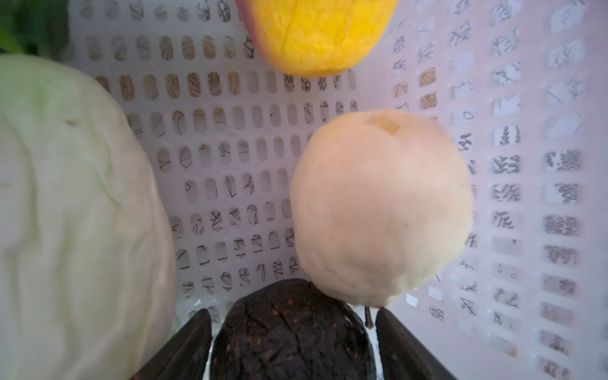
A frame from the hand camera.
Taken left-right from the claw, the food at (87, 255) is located 58 mm to the left.
